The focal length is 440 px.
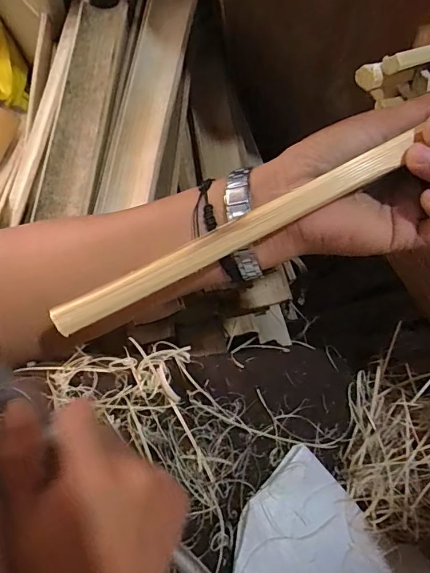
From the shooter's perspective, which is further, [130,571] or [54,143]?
[54,143]

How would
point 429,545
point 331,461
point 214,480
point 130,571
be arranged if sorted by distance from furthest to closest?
1. point 429,545
2. point 331,461
3. point 214,480
4. point 130,571

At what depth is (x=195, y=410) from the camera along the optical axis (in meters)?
0.404

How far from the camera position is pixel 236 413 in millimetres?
413

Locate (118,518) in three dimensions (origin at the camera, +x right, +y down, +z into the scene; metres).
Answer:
(-0.046, 0.111, 0.208)

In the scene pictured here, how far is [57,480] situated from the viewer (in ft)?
0.679

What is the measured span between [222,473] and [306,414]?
0.382 feet

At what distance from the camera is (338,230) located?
23.5 centimetres

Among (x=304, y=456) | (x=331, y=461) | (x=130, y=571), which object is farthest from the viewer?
(x=331, y=461)

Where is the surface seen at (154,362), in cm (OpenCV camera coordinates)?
(-6.1, 7.5, 43.3)

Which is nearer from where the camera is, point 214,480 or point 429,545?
point 214,480

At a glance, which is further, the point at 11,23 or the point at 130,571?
the point at 11,23

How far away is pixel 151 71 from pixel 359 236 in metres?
0.437

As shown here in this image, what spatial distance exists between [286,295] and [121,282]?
404mm

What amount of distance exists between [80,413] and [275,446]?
261 mm

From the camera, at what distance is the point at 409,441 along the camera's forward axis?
1.731 feet

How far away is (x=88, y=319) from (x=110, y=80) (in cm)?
45.2

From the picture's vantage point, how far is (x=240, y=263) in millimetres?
255

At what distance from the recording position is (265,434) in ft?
1.411

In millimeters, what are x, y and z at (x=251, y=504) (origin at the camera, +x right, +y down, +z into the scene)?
(36, 215, 431)

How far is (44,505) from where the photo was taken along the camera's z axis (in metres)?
0.205

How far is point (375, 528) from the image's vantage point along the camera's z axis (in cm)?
51.8

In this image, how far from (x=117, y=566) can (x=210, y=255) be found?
0.155 metres
